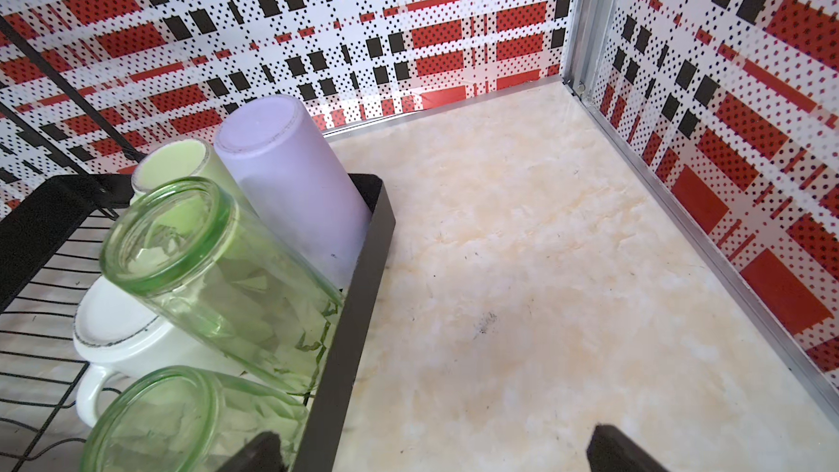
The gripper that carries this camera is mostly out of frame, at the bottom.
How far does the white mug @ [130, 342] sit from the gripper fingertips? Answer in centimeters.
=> Around 21.6 centimeters, I'd say.
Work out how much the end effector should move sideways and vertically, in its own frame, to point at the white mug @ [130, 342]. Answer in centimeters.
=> Move 19.0 centimeters left and 3.6 centimeters down.
